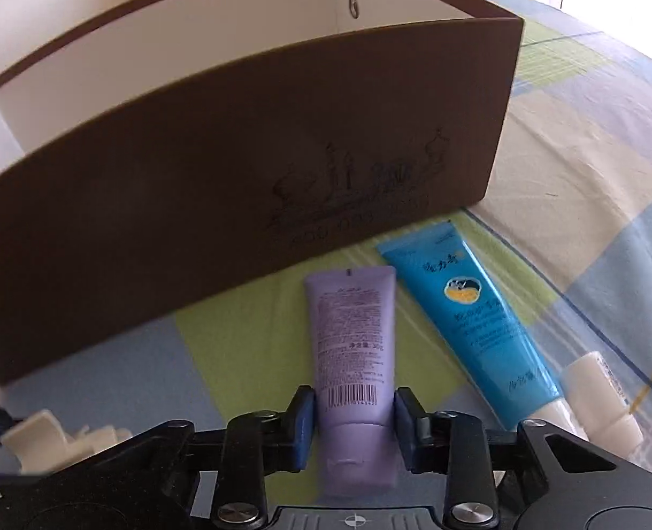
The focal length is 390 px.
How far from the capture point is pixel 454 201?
0.218 metres

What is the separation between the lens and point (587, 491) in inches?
1.98

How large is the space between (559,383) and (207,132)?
0.166m

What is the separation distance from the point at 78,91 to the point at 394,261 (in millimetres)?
328

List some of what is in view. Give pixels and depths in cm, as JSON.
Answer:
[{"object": "blue tube", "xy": [478, 321], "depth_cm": 16.0}, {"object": "purple tube", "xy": [353, 343], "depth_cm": 14.2}, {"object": "small white bottle", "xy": [599, 392], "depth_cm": 12.6}]

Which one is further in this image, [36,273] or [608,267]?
[608,267]

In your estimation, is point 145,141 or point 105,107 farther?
point 105,107

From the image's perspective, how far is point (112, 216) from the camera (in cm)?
14.6

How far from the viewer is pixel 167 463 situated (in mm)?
67

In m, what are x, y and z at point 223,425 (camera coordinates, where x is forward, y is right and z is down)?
(0.161, -0.046, 0.069)

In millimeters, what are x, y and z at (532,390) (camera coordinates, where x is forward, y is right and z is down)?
(130, 77, 46)

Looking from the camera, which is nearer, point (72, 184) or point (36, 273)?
point (72, 184)

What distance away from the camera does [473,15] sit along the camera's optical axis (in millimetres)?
153

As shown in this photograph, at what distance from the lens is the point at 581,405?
0.414ft

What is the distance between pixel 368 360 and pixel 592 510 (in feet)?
0.311

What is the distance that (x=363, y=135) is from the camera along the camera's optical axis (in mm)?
162

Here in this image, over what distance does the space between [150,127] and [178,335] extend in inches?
4.25

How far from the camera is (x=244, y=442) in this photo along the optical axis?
0.080 meters
